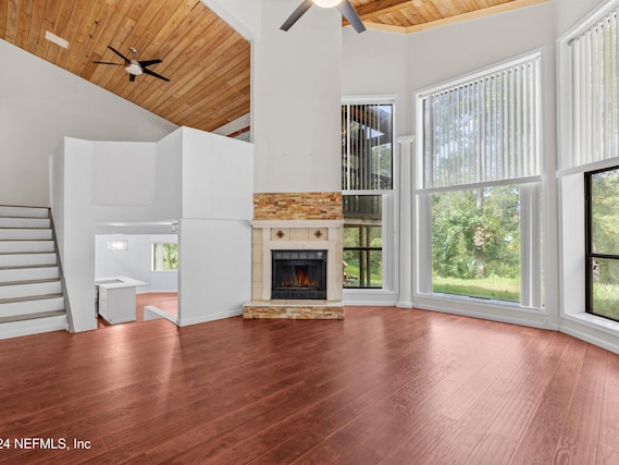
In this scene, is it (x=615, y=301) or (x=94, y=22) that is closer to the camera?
(x=615, y=301)

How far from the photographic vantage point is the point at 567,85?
155 inches

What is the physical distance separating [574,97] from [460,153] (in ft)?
4.75

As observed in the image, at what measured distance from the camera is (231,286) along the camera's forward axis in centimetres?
477

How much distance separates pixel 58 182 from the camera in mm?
4922

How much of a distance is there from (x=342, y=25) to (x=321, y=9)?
1.58ft

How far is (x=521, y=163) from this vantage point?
430cm

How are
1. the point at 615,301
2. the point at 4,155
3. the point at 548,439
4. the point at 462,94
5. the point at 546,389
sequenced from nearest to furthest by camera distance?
the point at 548,439 < the point at 546,389 < the point at 615,301 < the point at 462,94 < the point at 4,155

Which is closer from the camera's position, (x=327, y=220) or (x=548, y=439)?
(x=548, y=439)

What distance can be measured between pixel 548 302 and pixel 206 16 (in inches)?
241

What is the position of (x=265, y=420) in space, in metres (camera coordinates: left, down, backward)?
(0.27, 1.19, -2.04)

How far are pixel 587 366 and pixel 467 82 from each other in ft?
13.1

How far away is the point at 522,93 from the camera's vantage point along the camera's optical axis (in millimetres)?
4314

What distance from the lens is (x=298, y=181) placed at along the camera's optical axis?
4.93 metres

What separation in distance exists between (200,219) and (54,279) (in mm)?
2133

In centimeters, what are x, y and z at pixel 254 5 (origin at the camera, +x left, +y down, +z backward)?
(84, -346, -496)

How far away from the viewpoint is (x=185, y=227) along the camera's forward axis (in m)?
4.30

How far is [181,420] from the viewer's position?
2.05 metres

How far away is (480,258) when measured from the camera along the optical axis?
475cm

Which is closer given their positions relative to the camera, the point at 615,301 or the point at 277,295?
the point at 615,301

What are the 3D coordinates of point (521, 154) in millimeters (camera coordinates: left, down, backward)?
(-2888, -1065, -4303)

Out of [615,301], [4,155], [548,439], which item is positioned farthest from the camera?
[4,155]

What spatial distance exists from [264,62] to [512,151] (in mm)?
3860
